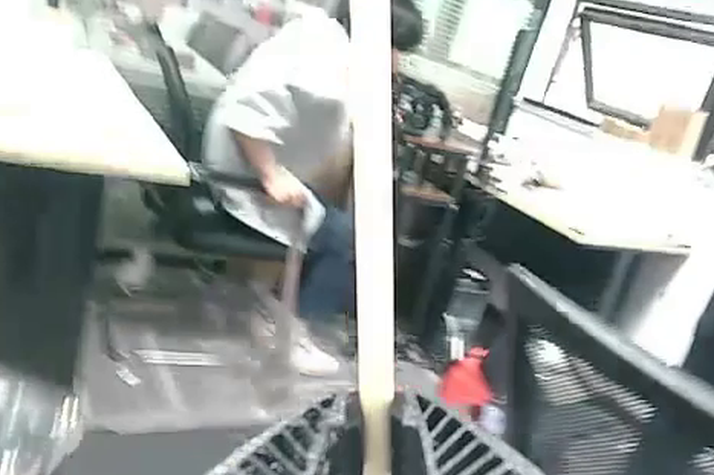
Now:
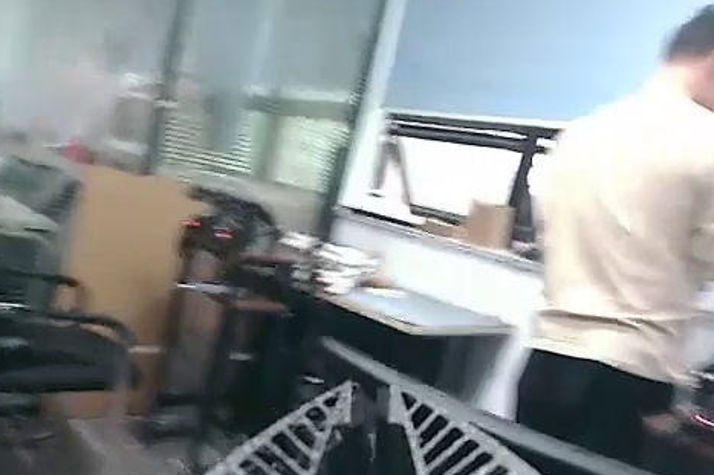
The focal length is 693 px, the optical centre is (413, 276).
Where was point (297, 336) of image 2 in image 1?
[460, 230]
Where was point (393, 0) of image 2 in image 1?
out of view
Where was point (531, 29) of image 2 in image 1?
out of view
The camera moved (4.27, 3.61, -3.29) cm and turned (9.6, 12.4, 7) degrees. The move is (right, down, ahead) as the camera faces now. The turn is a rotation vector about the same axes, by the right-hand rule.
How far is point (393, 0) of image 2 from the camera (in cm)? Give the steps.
Match in image 1: out of view, so can't triangulate
Depth: about 330.6 cm
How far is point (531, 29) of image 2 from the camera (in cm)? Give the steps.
Match in image 1: out of view, so can't triangulate
Depth: about 274.2 cm
